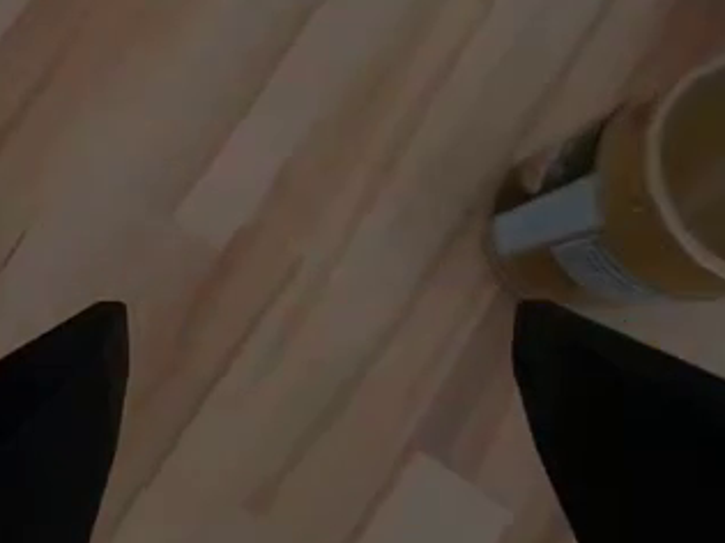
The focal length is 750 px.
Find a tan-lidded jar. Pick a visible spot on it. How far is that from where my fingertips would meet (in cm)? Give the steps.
Where the fingertips would meet: at (329, 339), depth ≈ 11.0 cm
Tan-lidded jar: at (703, 201), depth ≈ 17.2 cm
Ahead = object depth - fingertip depth = 17.2 - 11.0 = 6.2 cm
Right of the fingertips ≈ 9.3 cm
Down from the fingertips ≈ -2.1 cm
Total distance = √(ahead² + right² + down²) = √(6.2² + 9.3² + (-2.1)²) = 11.4 cm
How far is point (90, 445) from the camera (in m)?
0.09
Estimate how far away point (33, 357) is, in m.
0.08
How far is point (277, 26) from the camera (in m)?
0.29
